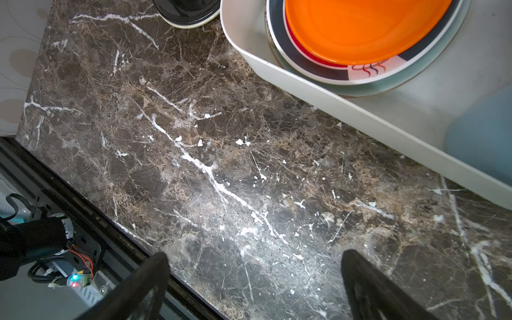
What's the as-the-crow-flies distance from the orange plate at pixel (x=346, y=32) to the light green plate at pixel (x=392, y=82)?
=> Approximately 2.6 inches.
